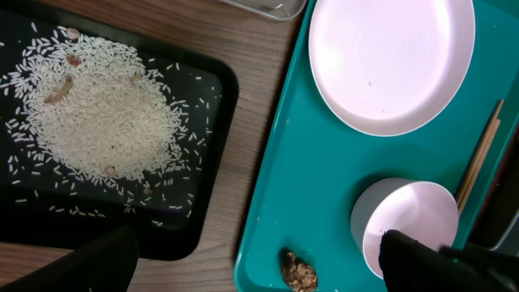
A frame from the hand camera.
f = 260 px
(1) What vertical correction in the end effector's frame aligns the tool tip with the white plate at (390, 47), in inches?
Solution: up by 2 in
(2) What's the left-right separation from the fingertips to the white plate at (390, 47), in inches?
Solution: right by 5 in
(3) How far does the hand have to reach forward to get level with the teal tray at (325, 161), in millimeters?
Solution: approximately 187 mm
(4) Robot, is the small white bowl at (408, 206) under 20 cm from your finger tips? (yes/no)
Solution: no
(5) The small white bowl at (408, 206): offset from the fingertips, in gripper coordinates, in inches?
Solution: right by 7 in, down by 5 in, forward by 7 in
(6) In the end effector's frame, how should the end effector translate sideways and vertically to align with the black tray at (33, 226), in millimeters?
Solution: left by 207 mm, down by 98 mm
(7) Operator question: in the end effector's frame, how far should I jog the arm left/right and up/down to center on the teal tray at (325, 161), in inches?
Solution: right by 3 in, down by 3 in
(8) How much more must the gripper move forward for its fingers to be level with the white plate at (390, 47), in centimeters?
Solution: approximately 23 cm
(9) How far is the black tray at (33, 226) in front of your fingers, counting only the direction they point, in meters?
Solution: approximately 0.11 m
